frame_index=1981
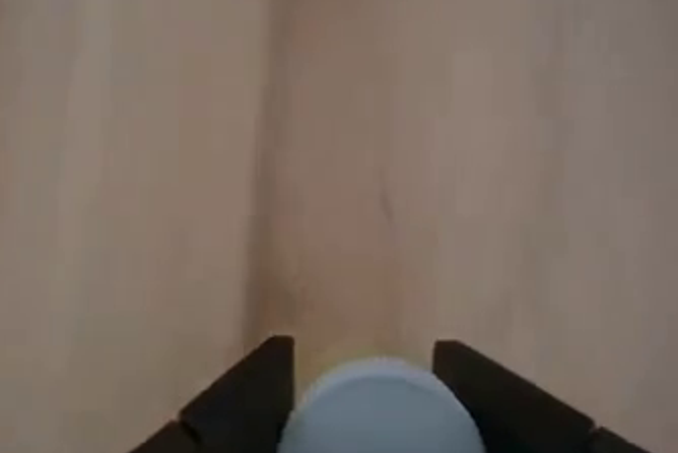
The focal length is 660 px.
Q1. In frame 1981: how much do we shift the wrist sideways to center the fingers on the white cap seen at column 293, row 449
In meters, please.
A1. 0.012 meters left

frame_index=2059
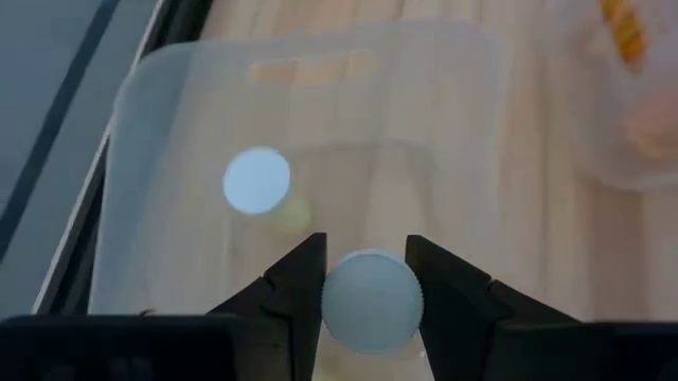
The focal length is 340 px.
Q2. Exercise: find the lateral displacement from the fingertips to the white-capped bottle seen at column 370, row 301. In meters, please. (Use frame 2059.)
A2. 0.003 meters left

